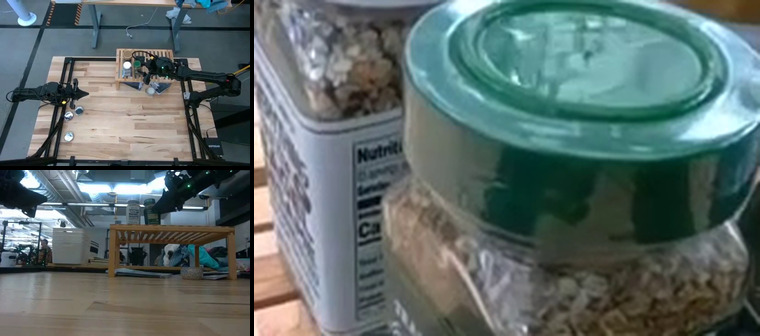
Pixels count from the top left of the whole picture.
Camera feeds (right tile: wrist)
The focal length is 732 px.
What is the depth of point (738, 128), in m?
0.08
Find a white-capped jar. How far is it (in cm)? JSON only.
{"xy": [353, 77], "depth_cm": 12.1}
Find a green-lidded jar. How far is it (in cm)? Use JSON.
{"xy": [566, 301], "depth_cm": 8.6}
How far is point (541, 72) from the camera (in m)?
0.08
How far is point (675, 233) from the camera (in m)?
0.08
